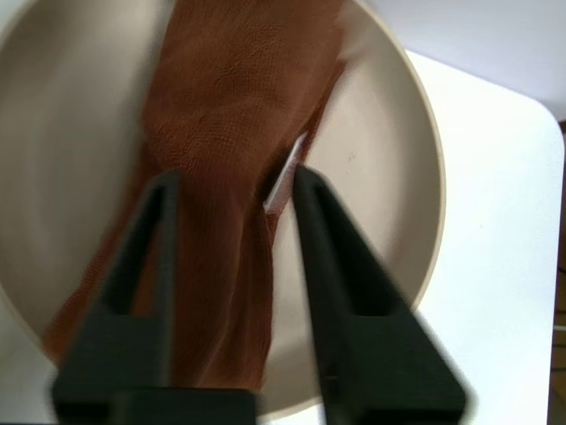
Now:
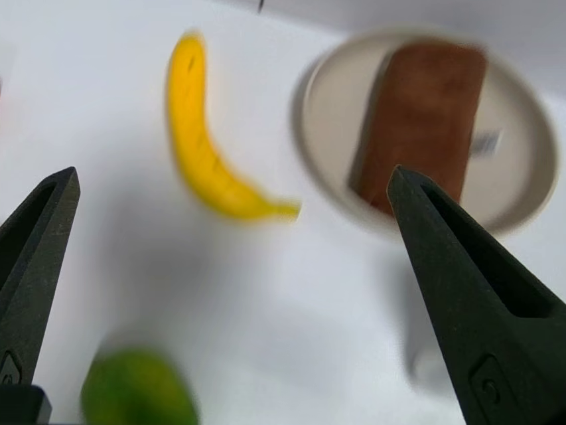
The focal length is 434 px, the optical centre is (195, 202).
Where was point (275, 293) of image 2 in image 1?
out of view
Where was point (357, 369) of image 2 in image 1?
out of view
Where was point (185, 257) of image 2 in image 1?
out of view
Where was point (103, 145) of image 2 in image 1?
out of view
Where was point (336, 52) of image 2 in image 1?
out of view
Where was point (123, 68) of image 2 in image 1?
out of view
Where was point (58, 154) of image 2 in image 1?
out of view
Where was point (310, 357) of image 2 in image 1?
out of view
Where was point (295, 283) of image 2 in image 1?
out of view
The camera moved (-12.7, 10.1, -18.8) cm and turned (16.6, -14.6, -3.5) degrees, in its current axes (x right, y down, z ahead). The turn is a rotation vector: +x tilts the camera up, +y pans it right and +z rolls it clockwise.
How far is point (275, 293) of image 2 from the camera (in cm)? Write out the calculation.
Same point in image 1: out of view, so can't triangulate
Depth by eye ≈ 33.6 cm
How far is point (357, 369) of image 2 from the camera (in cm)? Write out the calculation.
Same point in image 1: out of view, so can't triangulate
Depth by eye ≈ 31.4 cm
